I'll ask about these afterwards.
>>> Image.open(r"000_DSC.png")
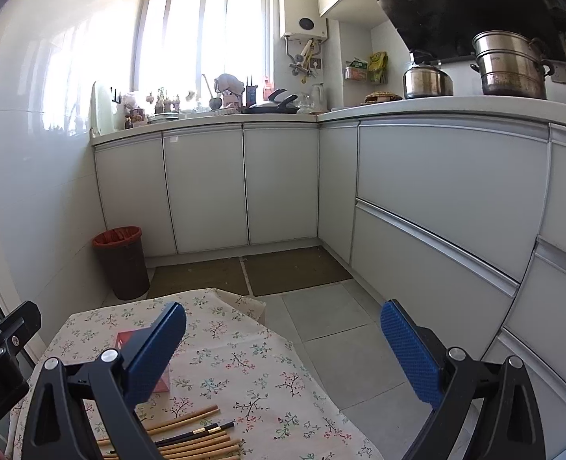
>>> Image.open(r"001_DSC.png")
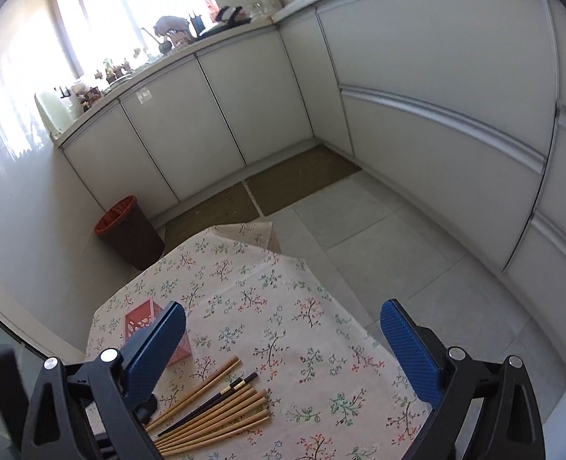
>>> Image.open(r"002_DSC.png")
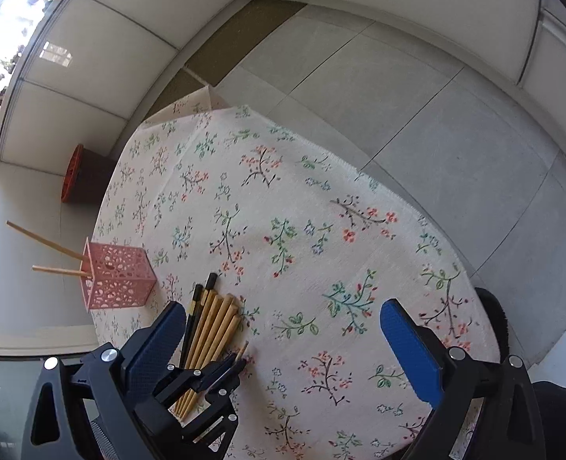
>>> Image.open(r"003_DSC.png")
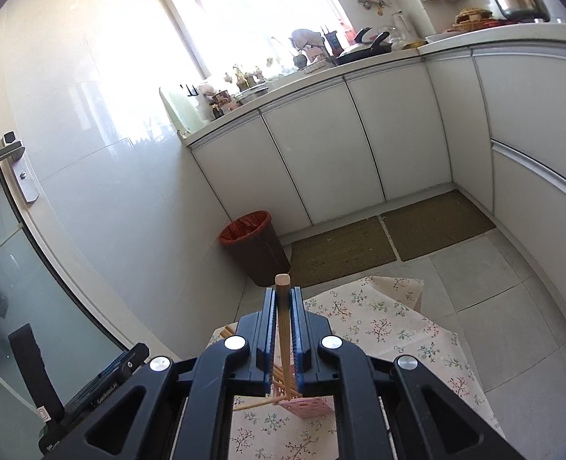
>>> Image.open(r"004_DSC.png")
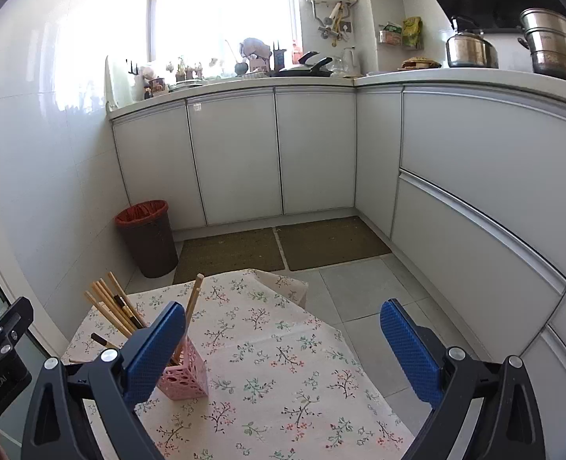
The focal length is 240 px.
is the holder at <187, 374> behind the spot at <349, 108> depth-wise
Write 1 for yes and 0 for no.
0
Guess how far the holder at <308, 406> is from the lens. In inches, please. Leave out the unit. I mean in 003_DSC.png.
12.2
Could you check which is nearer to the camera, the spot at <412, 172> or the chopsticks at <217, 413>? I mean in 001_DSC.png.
chopsticks at <217, 413>
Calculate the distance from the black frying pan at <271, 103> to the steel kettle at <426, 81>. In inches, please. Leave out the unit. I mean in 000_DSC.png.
33.7
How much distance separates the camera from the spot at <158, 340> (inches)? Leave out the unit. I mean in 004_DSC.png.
3.1
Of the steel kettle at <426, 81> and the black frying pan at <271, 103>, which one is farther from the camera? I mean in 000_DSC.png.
black frying pan
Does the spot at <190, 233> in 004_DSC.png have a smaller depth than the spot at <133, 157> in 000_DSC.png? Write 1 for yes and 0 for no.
0
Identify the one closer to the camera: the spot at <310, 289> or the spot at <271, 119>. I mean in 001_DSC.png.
spot at <310, 289>
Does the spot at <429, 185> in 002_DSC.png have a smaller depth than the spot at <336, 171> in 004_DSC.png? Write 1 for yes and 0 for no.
1
